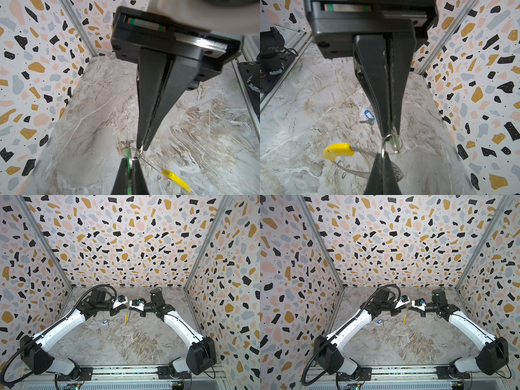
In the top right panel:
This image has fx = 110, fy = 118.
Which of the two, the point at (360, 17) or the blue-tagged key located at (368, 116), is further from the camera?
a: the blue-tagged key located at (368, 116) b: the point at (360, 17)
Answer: a
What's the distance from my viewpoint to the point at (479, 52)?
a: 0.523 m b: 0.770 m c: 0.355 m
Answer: a
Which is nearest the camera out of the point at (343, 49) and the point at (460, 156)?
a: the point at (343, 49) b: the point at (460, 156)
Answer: a
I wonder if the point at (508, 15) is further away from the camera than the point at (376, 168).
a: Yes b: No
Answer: a
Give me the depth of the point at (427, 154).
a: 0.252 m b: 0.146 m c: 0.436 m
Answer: c
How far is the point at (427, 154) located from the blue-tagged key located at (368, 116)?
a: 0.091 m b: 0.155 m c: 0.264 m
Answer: c
